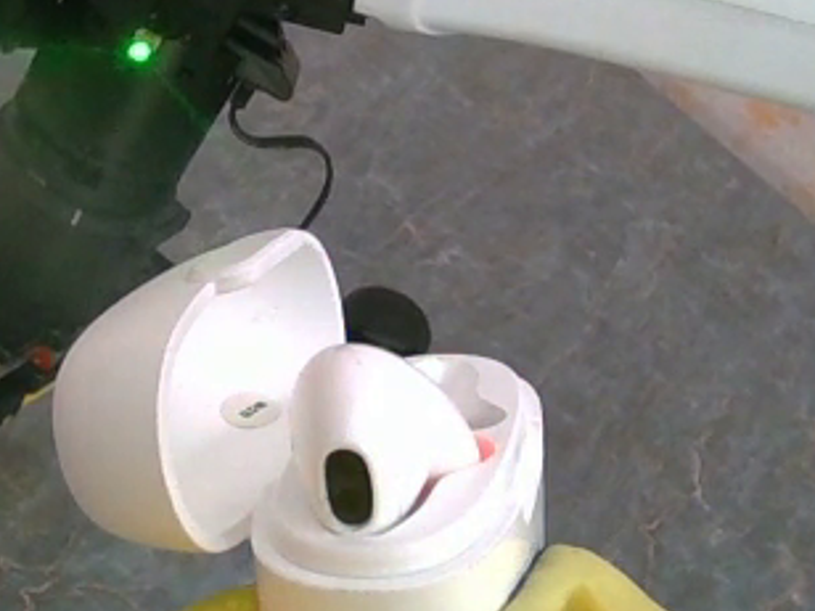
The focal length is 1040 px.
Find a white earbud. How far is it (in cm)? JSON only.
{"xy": [374, 427], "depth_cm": 7.6}
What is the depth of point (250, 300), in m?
0.09
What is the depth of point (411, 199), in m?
0.64
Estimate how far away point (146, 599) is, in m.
0.39
